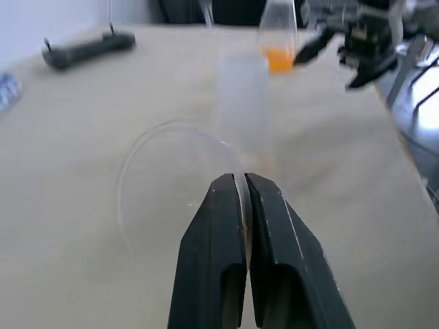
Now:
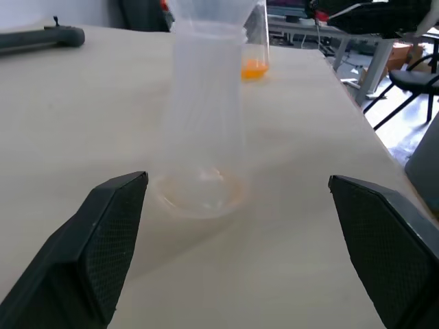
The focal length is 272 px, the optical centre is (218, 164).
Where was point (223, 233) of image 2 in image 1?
hidden
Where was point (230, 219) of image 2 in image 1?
hidden
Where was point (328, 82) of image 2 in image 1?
hidden
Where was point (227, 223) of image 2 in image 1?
hidden
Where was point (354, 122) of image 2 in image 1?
[373, 106]
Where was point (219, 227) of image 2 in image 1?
hidden
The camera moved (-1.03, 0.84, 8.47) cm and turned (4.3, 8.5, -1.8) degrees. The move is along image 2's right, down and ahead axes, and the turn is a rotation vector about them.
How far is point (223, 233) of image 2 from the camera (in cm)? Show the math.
Same point in image 1: hidden, so can't triangulate
Depth ≈ 20.4 cm
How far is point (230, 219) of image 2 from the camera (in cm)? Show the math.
Same point in image 1: hidden, so can't triangulate
Depth ≈ 21.5 cm
